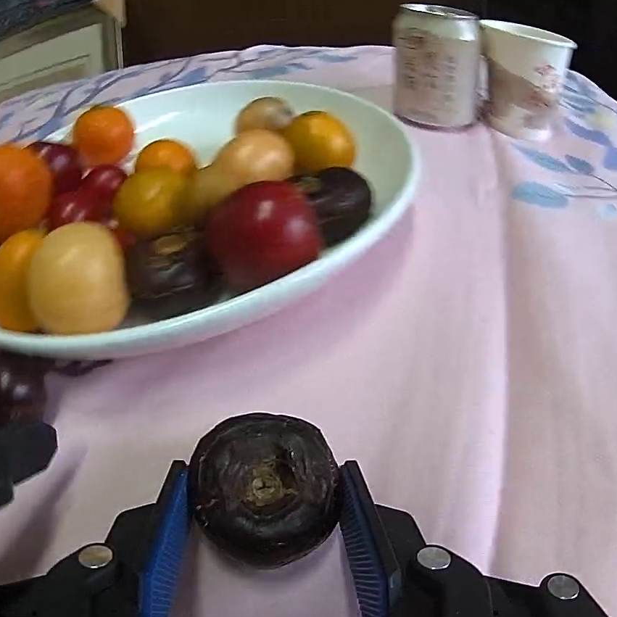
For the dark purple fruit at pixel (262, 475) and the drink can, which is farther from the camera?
drink can
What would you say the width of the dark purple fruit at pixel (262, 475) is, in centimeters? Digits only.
3.9
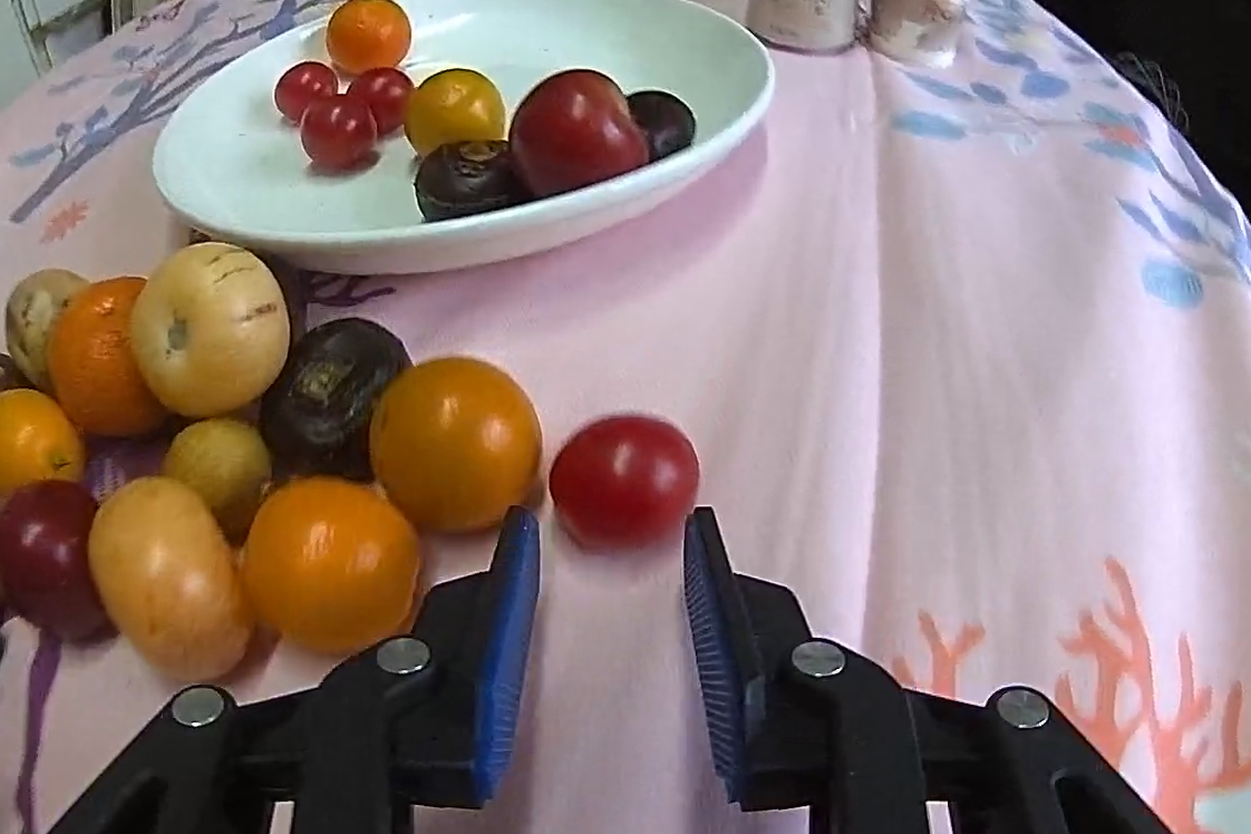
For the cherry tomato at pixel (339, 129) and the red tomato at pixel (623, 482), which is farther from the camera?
cherry tomato
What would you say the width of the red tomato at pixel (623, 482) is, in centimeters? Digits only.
3.1
